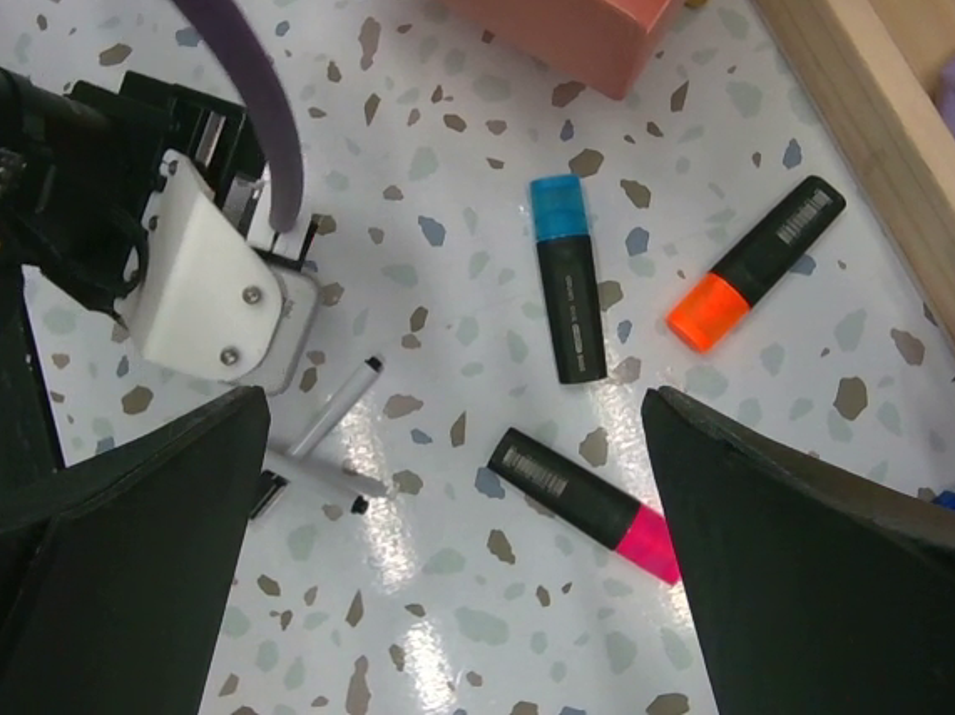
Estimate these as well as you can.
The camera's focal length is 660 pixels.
**Question:** Determine whether a 27 centimeters forward translation of the gripper leaves the fingertips short of the point level with the orange highlighter at (743, 276).
**Answer:** no

**Question:** Does the orange highlighter at (743, 276) need moving right or left to be centred horizontally in the frame?
**Answer:** left

**Question:** left or right: which way does the orange highlighter at (743, 276) go to reach the blue cap at (557, 206)?
**Answer:** left

